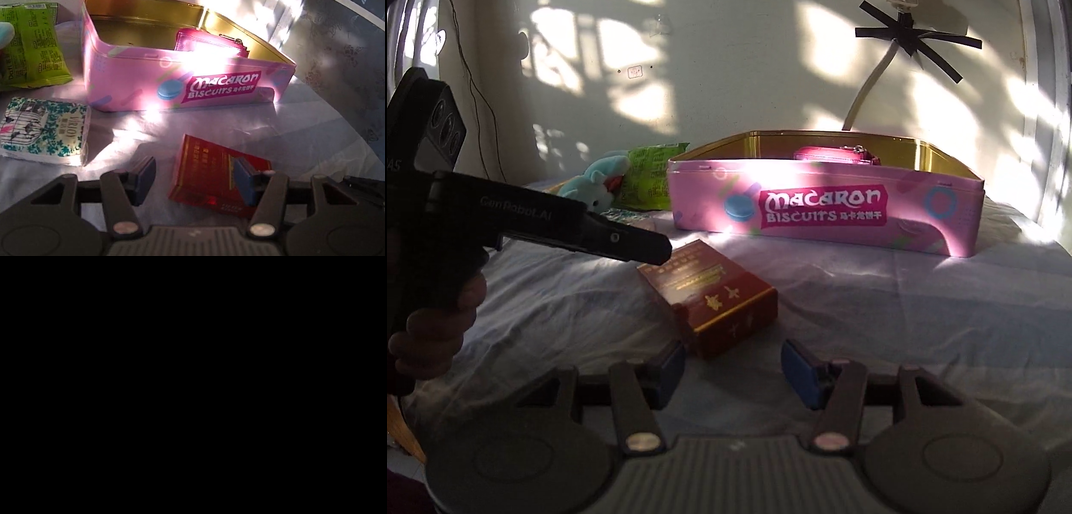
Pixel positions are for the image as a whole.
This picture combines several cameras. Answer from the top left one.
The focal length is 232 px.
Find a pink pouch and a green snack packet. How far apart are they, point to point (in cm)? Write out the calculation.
Pink pouch: at (208, 43), depth: about 29.6 cm
Green snack packet: at (33, 48), depth: about 20.0 cm
Difference in the image plane: about 19.3 cm
Depth difference = 29.6 - 20.0 = 9.6 cm
Straight-line distance = sqrt(difference in the image plane^2 + depth difference^2) = sqrt(19.3^2 + 9.6^2) = 21.6 cm
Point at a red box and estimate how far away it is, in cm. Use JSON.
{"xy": [205, 172], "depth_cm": 16.6}
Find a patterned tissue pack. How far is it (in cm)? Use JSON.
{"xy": [44, 130], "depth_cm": 14.7}
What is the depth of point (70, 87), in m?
0.230
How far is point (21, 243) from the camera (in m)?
0.044
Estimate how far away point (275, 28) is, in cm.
67.8
